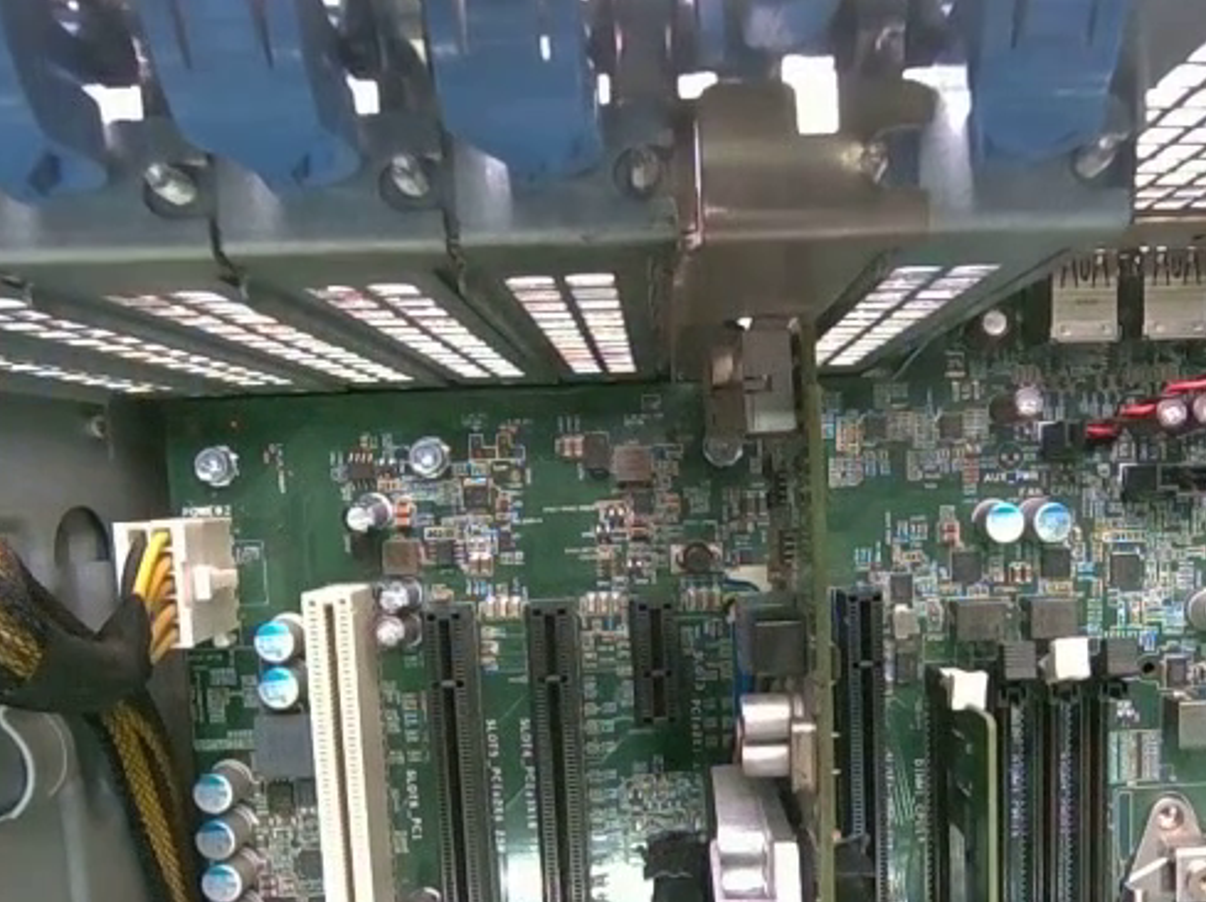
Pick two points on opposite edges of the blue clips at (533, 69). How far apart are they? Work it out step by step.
True size ~ 1.2 cm
Opposite edges: (435, 82), (590, 63)
Size in the image = sqrt((590 - 435)**2 + (82 - 63)**2) = 156 px
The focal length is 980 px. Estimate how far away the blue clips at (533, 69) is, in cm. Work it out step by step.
Depth = focal length * true size / size in the image = 980 * 1.2 / 156 = 7.5 cm
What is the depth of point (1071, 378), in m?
0.20
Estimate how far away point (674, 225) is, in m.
0.09
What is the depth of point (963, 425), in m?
0.20
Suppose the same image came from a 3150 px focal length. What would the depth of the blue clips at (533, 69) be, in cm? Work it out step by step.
Depth = focal length * true size / size in the image = 3150 * 1.2 / 156 = 24.2 cm
